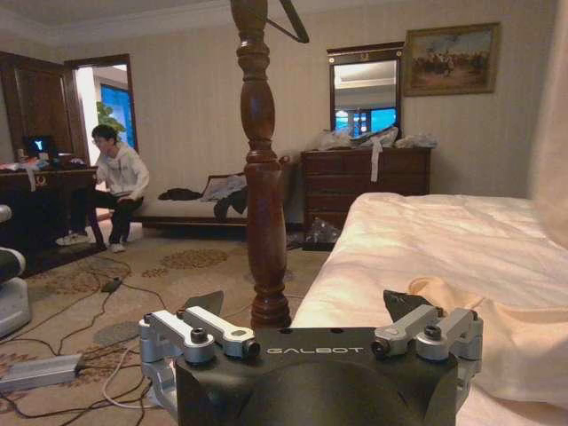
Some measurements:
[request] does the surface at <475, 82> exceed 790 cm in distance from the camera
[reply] No.
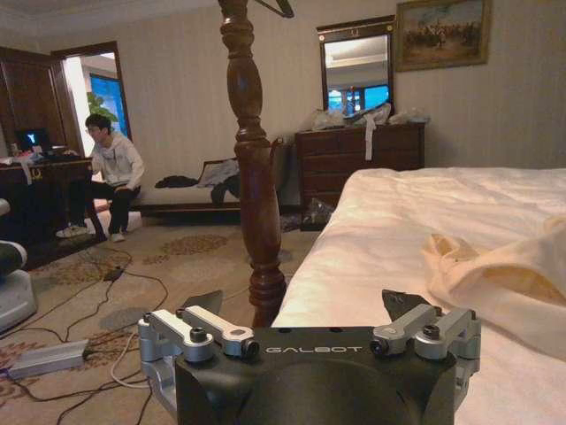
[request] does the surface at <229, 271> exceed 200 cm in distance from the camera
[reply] Yes.
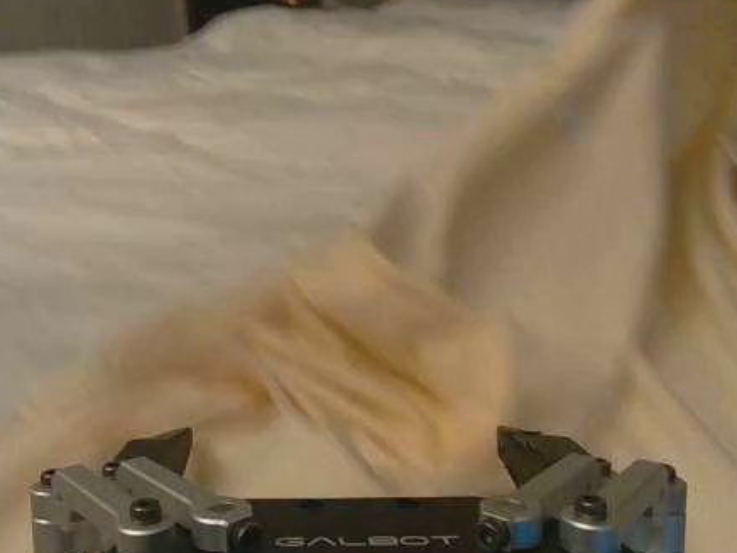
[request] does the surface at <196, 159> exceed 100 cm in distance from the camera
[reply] No.
